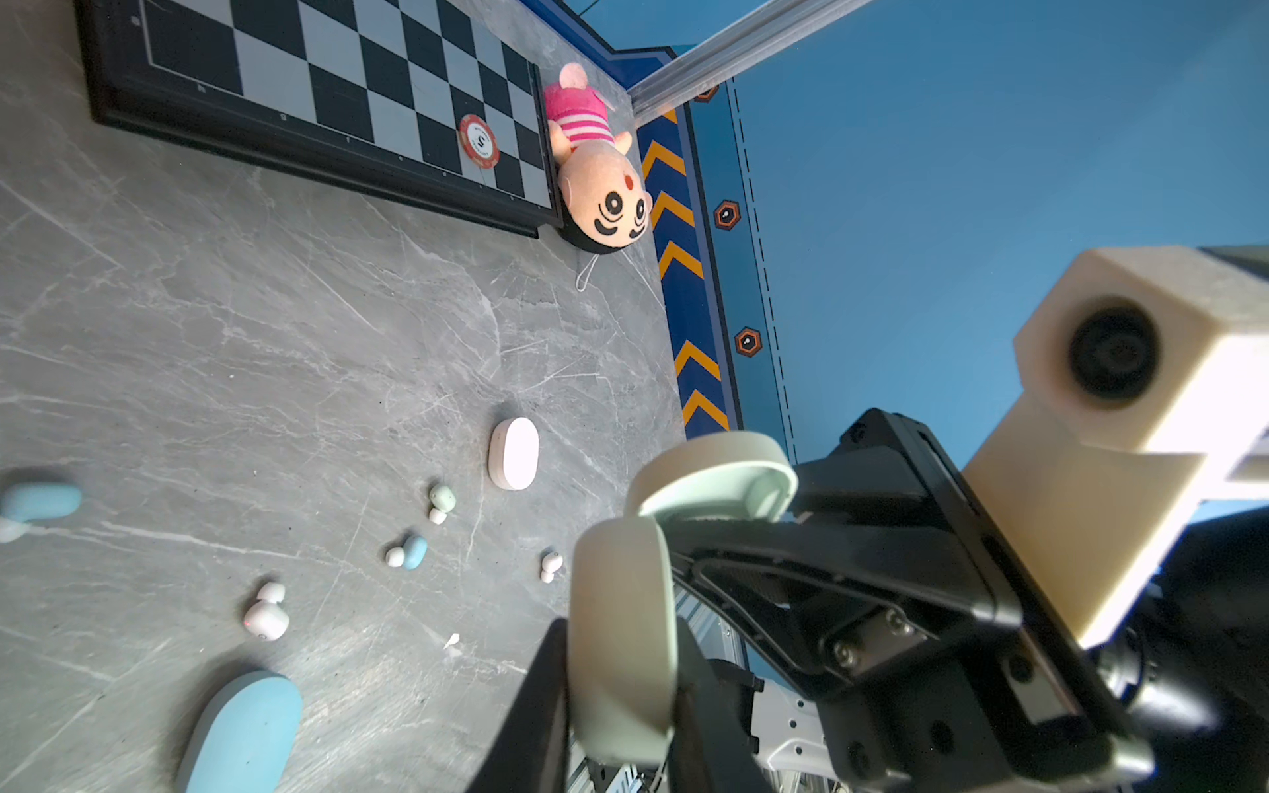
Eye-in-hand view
Should the operator aim the camera further left or right to push the white bud at pixel (x=266, y=618) out of the frame sooner?
Answer:
right
Which way should the camera pan to push the mint bud at pixel (x=441, y=496) further from the centre of the view, left or right?
Answer:
right
